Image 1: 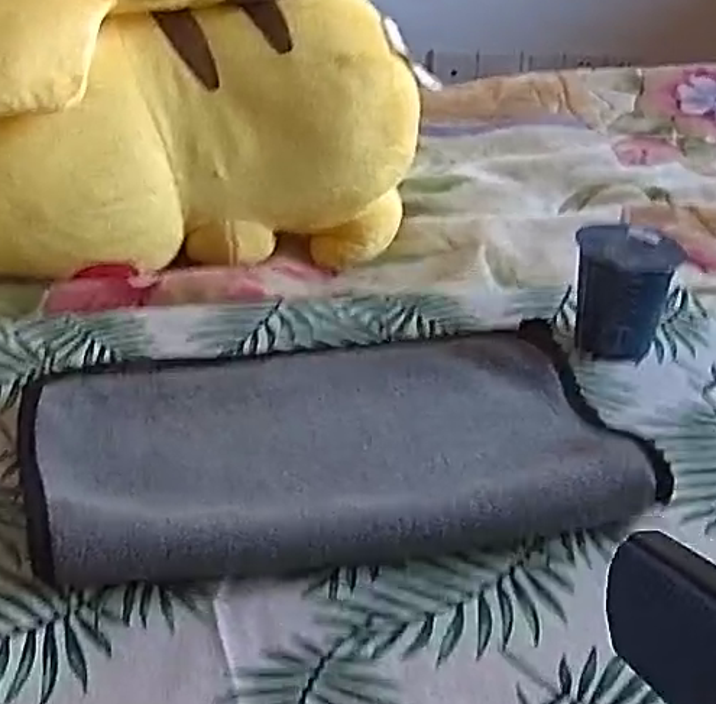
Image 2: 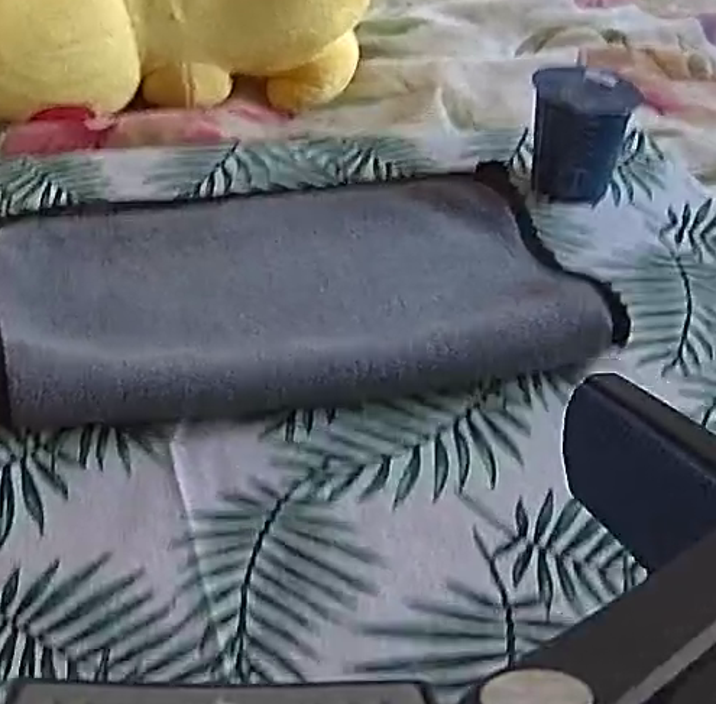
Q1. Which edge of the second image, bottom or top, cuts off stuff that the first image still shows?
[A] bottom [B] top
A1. B

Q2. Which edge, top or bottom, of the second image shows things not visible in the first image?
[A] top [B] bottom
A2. B

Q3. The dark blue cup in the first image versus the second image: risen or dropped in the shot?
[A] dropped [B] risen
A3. A

